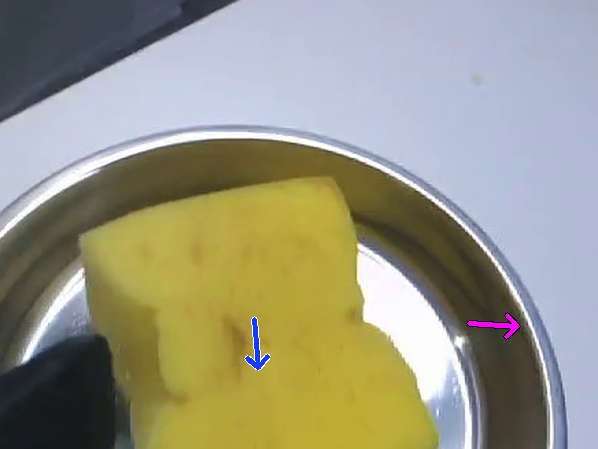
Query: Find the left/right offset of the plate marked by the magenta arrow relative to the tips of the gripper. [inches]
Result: 2.3 inches to the right
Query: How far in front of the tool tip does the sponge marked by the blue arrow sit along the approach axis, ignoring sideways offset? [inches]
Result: 3.7 inches
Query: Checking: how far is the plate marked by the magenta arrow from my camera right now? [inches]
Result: 11.5 inches
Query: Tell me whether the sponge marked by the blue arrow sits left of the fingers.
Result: Yes
